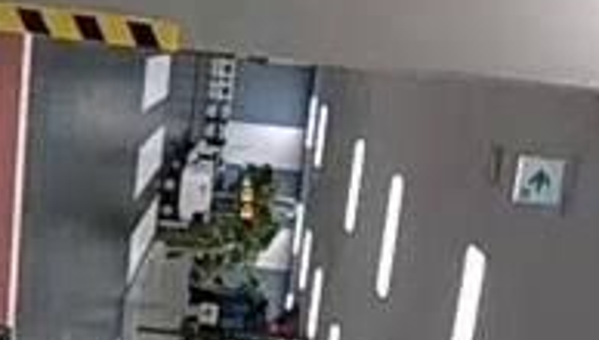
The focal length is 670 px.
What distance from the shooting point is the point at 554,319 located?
346.1 cm

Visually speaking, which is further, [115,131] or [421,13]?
[115,131]

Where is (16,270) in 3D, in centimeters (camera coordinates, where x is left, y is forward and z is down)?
(147.3, 340.9, 52.2)

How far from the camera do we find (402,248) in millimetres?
6569

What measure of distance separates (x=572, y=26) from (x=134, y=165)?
497.9 centimetres

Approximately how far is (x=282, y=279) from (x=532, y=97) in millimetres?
6884

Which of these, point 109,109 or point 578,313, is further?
point 109,109

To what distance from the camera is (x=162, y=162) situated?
868.2 cm

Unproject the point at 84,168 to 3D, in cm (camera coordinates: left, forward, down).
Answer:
(150.6, 459.0, -1.2)

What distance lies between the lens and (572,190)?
11.090 ft

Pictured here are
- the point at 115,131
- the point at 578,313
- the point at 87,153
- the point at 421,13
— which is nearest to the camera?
the point at 421,13

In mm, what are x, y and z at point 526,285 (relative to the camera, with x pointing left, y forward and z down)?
(-1244, 3810, 636)

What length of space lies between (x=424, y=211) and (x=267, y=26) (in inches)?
155.67

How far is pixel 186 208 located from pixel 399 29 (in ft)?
23.958

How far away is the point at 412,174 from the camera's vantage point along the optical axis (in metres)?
6.488

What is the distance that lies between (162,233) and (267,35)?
7119mm

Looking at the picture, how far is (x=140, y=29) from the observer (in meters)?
2.197

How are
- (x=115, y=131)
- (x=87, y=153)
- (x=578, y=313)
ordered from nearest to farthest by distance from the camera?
(x=578, y=313) < (x=87, y=153) < (x=115, y=131)

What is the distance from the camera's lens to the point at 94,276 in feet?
17.296

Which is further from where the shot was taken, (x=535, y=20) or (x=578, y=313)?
(x=578, y=313)

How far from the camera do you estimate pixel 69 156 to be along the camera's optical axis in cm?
419.2

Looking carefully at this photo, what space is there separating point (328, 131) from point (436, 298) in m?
4.311

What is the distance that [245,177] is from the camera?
969.1 centimetres
